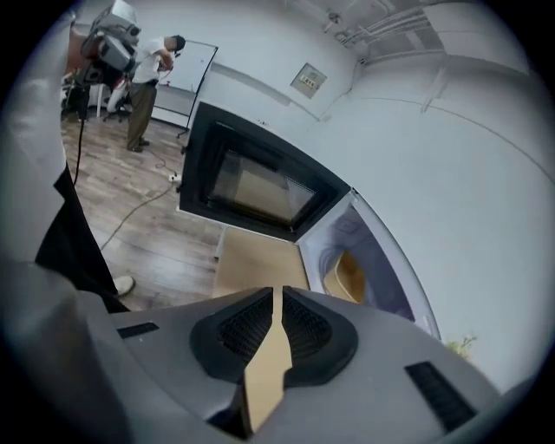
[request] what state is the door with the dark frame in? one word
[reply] Open
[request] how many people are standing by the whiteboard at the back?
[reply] Just one
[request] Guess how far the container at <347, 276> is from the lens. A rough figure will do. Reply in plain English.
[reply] As far as I can tell, the container at <347, 276> is 371 mm from the camera.
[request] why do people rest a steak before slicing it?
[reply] Resting lets the juices settle so less of them runs out when you cut it.
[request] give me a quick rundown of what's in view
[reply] A gripper faces a white box-like appliance with a dark windowed door swung out and a tan, cup-like item inside. Behind it is a room with a wood-look floor, white walls and a whiteboard. A person in a dark cap stands at the back, and part of someone else shows at the left edge.
